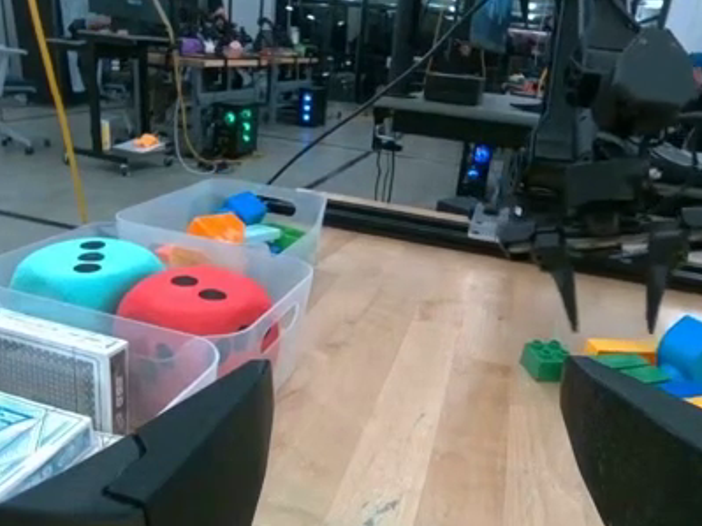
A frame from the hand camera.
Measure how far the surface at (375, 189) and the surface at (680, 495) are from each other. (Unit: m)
about 2.635 meters

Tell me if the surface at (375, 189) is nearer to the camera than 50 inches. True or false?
false

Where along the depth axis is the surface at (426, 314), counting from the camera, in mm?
about 579 millimeters

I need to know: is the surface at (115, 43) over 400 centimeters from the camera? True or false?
false

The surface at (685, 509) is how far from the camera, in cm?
about 7.0 centimeters

